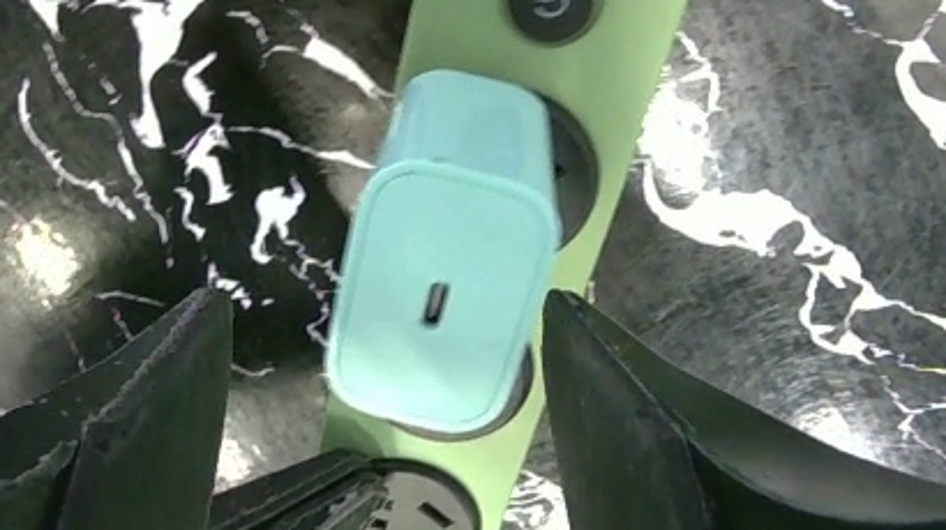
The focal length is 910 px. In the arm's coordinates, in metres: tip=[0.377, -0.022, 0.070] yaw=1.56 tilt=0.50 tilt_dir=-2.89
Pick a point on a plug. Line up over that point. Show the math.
Plug: at (455, 233)
Going straight down, the gripper lands at: (383, 313)
Error right in the image ≈ 0.013 m
Error up in the image ≈ 0.024 m
Image right, in the arm's axes = (cos(yaw), sin(yaw)) = (cos(1.56), sin(1.56)) = (0.011, 1.000)
Image up, in the arm's axes = (-sin(yaw), cos(yaw)) = (-1.000, 0.011)
Move = error right * image right + error up * image up = 0.013 * (0.011, 1.000) + 0.024 * (-1.000, 0.011) = (-0.024, 0.013) m
New position = tip + move = (0.377, -0.022) + (-0.024, 0.013) = (0.353, -0.009) m
Length of the move = sqrt((-0.024)^2 + 0.013^2) = 0.027 m
Lined up to begin with (within 0.02 m)? 0.027 >= 0.02, so no
